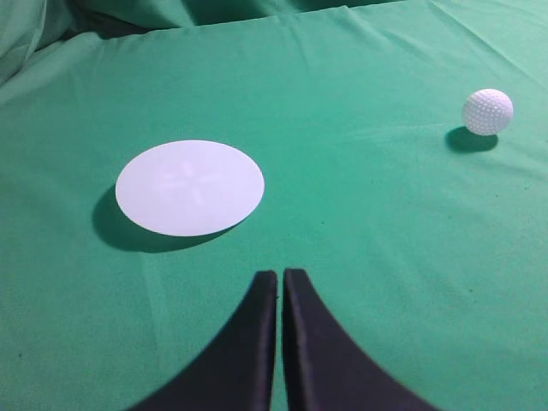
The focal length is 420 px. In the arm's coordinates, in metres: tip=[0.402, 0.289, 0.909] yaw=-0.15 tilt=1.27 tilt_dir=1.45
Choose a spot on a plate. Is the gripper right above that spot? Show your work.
Plate: at (189, 187)
Where the gripper would land: below the picture
Gap right in the picture ≈ -0.080 m
Gap up in the picture ≈ 0.195 m
Picture right, in the arm's axes = (cos(yaw), sin(yaw)) = (cos(-0.15), sin(-0.15)) = (0.989, -0.149)
Picture up, in the arm's axes = (-sin(yaw), cos(yaw)) = (0.149, 0.989)
Move = gap right · picture right + gap up · picture up = -0.080 · (0.989, -0.149) + 0.195 · (0.149, 0.989) = (-0.050, 0.205) m
New position = tip + move = (0.402, 0.289) + (-0.050, 0.205) = (0.352, 0.494) m
Length of the move = √((-0.050)² + 0.205²) = 0.211 m
Lined up (within 0.02 m)? 0.211 ≥ 0.02, so no
